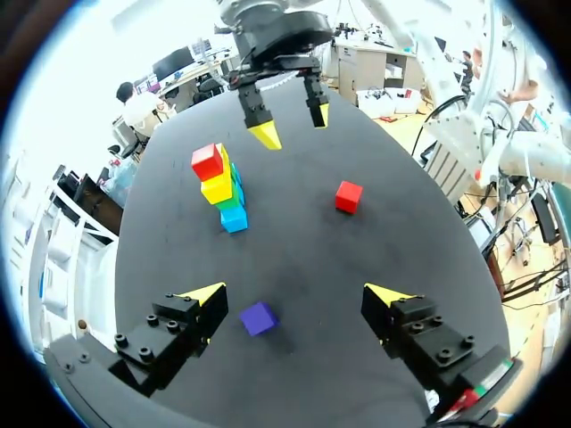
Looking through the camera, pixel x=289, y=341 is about 18.7 centimetres away.
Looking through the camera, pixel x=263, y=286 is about 22.7 centimetres away.
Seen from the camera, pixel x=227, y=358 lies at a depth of 17.9 centimetres.
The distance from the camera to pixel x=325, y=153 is 33.5 centimetres.
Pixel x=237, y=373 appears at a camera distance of 16.7 centimetres.
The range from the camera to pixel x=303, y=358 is 17.4 centimetres.
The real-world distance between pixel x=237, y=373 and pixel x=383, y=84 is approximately 248.0 centimetres.
